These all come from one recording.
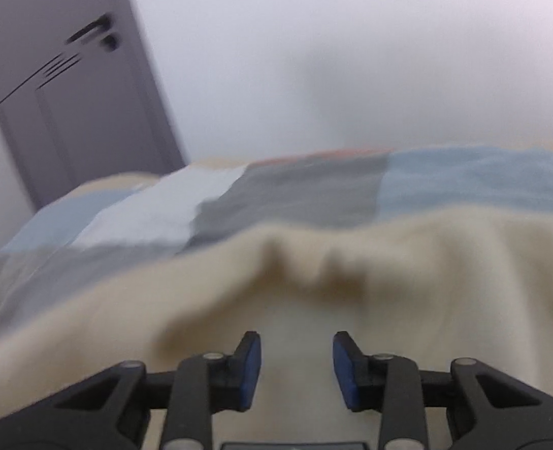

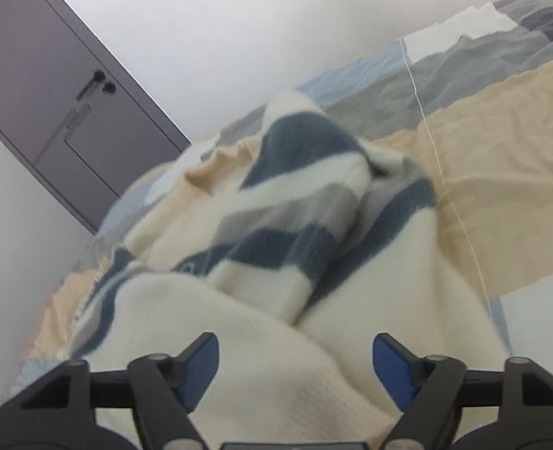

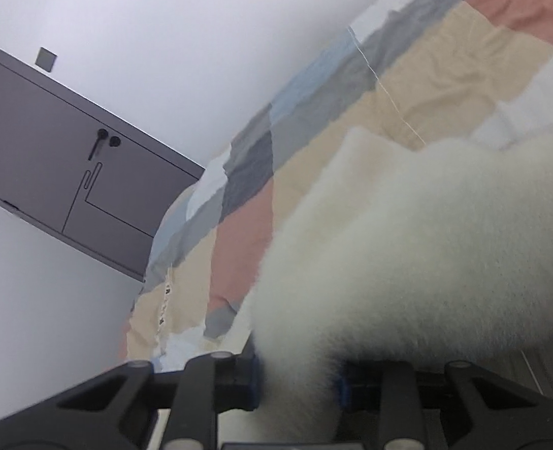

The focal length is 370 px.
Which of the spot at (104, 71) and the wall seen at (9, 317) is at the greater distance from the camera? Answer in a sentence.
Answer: For the spot at (104, 71) versus the wall seen at (9, 317), the deeper object is the wall seen at (9, 317).
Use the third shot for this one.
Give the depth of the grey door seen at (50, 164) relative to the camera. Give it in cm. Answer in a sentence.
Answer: Relative to the camera, the grey door seen at (50, 164) sits at a depth of 157.8 centimeters.
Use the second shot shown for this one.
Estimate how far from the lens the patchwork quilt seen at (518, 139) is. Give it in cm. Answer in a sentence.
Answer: The distance from the camera to the patchwork quilt seen at (518, 139) is 25.7 centimeters.
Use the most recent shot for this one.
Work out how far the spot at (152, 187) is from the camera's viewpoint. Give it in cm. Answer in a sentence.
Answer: The distance between the lens and the spot at (152, 187) is 169.1 centimeters.
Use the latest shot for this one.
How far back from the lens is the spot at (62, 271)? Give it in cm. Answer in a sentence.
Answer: The depth of the spot at (62, 271) is 183.6 centimeters.
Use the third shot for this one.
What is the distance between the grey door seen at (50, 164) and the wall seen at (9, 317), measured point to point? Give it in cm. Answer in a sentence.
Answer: The distance separating the grey door seen at (50, 164) and the wall seen at (9, 317) is roughly 78.9 centimeters.
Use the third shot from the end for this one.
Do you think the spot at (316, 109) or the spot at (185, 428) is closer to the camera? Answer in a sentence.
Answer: The spot at (316, 109) and the spot at (185, 428) differ in depth, and the closer of them is the spot at (185, 428).
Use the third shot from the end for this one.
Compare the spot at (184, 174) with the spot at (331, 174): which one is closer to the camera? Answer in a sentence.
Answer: Between the spot at (184, 174) and the spot at (331, 174), the one that comes first in depth is the spot at (331, 174).
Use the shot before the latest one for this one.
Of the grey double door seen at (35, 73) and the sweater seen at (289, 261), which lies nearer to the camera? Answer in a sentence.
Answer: Measured from the camera, the closer of the grey double door seen at (35, 73) and the sweater seen at (289, 261) is the sweater.
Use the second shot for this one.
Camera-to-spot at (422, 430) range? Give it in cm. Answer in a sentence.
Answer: The image puts the spot at (422, 430) at a depth of 5.8 centimeters.
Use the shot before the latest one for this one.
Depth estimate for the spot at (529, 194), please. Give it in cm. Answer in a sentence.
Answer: The distance from the camera to the spot at (529, 194) is 21.9 centimeters.
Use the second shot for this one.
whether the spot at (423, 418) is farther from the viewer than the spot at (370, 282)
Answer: No
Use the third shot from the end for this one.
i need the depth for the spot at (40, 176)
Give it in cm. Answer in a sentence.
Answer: The distance from the camera to the spot at (40, 176) is 134.1 centimeters.
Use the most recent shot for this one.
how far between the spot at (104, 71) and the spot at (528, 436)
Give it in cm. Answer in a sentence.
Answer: The distance of the spot at (104, 71) from the spot at (528, 436) is about 156.7 centimeters.
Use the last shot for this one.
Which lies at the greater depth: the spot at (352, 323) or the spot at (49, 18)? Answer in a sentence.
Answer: Seen from the camera, of the spot at (352, 323) and the spot at (49, 18) the further one is the spot at (49, 18).
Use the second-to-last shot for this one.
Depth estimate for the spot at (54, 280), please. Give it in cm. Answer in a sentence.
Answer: The depth of the spot at (54, 280) is 167.4 centimeters.
